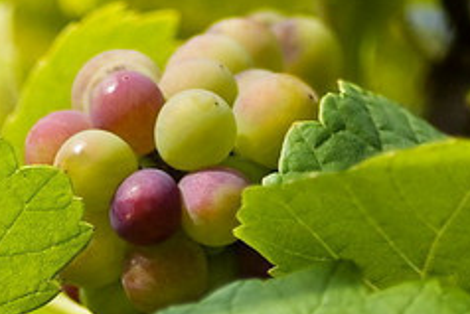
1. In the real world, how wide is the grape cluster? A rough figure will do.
approximately 59 millimetres
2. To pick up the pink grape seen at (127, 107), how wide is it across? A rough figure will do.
approximately 15 millimetres
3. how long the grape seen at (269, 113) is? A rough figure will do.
approximately 16 millimetres
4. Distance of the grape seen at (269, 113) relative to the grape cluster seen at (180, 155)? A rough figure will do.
approximately 17 millimetres
